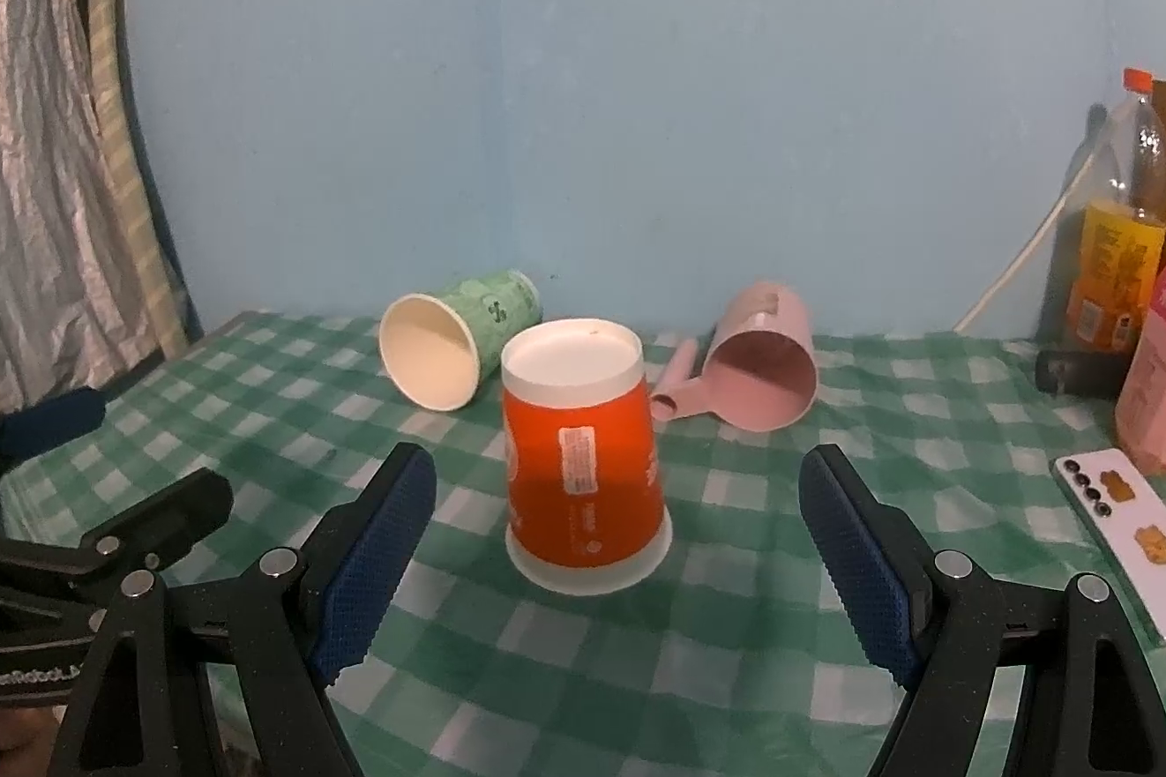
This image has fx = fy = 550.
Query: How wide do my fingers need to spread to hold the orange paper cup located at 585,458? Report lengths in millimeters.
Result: 62 mm
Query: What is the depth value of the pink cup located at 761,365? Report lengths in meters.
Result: 0.383 m
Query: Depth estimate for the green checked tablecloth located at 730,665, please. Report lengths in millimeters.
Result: 189 mm
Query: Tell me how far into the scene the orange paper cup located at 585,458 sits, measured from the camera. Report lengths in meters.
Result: 0.206 m
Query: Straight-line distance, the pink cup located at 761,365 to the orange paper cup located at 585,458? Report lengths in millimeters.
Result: 211 mm
